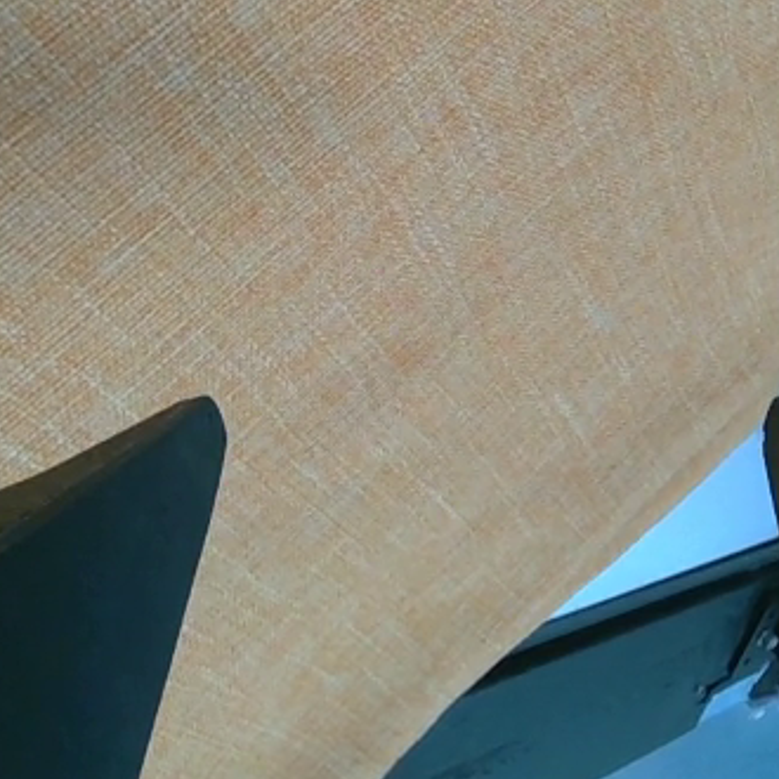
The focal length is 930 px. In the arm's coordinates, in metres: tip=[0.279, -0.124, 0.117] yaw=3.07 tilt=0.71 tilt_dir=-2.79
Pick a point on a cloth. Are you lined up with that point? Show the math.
Cloth: pixel (385, 90)
Spot straight below the gripper: (233, 194)
Gap right in the picture ≈ 0.041 m
Gap up in the picture ≈ 0.015 m
Picture right, in the arm's axes = (cos(yaw), sin(yaw)) = (cos(3.07), sin(3.07)) = (-0.997, 0.072)
Picture up, in the arm's axes = (-sin(yaw), cos(yaw)) = (-0.072, -0.997)
Move = gap right × picture right + gap up × picture up = 0.041 × (-0.997, 0.072) + 0.015 × (-0.072, -0.997) = (-0.042, -0.012) m
Goal = tip + move = (0.279, -0.124) + (-0.042, -0.012) = (0.237, -0.136) m
Distance to move = √((-0.042)² + (-0.012)²) = 0.044 m
Lined up (within 0.02 m)? 0.044 ≥ 0.02, so no
